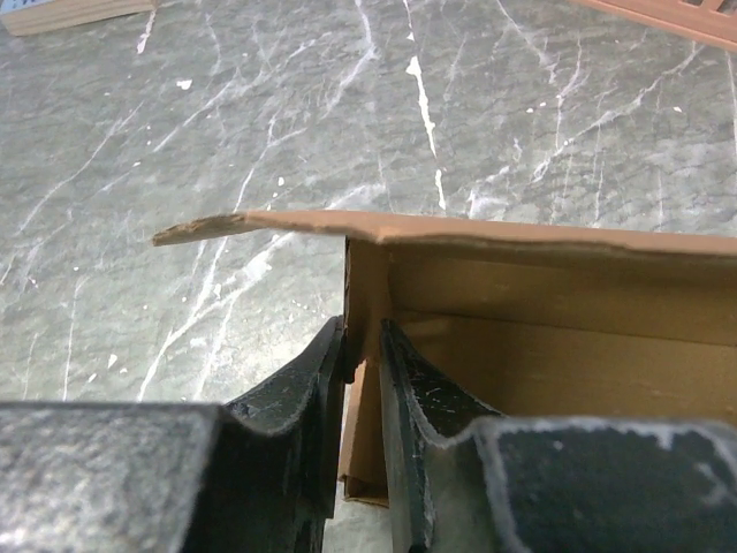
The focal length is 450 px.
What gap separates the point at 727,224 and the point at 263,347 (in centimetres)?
26.5

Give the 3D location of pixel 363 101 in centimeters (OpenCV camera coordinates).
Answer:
(-0.3, -12.6, 32.1)

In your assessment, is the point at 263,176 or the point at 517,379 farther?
the point at 263,176

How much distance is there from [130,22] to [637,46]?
0.416 meters

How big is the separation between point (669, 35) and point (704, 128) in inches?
3.66

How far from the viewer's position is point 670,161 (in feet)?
0.892

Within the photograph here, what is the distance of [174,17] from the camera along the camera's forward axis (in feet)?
1.291

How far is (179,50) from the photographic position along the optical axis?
0.370 metres

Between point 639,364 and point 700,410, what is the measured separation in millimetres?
35

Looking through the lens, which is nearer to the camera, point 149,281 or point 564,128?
point 149,281

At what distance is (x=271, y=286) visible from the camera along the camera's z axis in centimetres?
25.7

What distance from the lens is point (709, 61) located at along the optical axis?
0.308 m

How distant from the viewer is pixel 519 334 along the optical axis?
0.220 meters

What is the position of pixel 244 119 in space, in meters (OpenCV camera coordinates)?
(-0.088, -0.115, 0.324)

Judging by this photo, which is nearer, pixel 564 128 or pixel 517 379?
pixel 517 379

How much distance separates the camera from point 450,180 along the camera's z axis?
11.05 inches

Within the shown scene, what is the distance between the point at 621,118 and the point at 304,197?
0.213 metres

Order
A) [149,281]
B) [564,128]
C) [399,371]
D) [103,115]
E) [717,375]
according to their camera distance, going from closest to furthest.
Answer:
[399,371]
[717,375]
[149,281]
[564,128]
[103,115]

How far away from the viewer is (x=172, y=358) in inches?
9.53

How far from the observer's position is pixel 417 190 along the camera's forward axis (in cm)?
27.9

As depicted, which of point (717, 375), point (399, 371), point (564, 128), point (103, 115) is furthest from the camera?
point (103, 115)

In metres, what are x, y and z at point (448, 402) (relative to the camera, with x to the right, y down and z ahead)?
(0.016, 0.024, 0.087)
